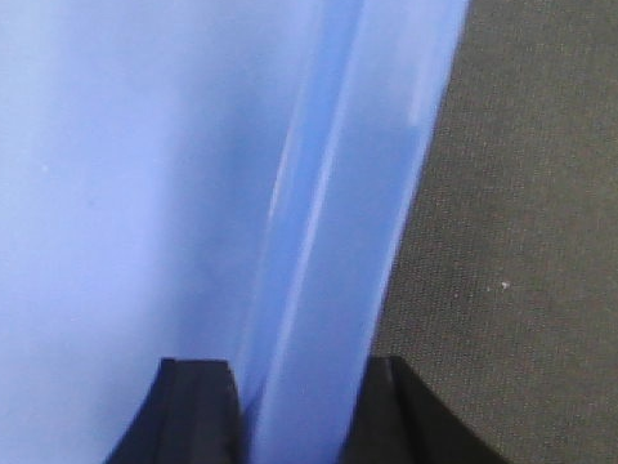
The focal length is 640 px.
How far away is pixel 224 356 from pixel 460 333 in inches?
5.47

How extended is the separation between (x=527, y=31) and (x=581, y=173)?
6.4cm

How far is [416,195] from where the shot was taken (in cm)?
22.9

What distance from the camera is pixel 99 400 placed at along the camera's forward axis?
0.514 feet

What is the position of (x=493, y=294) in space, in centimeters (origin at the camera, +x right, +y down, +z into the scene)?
(7.7, 2.6, 27.1)

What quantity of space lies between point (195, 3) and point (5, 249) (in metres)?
0.073

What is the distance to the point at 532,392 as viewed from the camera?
0.270 meters

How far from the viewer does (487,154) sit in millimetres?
272

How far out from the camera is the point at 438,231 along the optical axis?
27.0cm

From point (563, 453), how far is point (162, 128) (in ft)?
0.708

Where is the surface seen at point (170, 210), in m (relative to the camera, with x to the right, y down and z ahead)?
(-0.034, -0.005, 0.153)

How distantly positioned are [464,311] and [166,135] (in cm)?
16.5

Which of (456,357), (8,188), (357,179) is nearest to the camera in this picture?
(357,179)

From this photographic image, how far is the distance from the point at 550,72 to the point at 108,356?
0.710ft

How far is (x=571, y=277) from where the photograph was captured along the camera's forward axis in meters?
0.272

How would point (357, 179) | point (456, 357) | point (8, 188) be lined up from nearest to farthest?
1. point (357, 179)
2. point (8, 188)
3. point (456, 357)

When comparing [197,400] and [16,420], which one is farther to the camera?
[16,420]

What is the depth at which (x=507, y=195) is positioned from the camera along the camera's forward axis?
0.895 ft

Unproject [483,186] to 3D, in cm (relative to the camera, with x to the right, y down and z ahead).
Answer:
(7.3, -1.9, 27.2)

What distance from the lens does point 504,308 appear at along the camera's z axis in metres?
0.271

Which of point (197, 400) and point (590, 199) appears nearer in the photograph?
point (197, 400)

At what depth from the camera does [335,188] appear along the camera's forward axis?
0.093 metres

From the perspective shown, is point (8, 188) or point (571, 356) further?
point (571, 356)
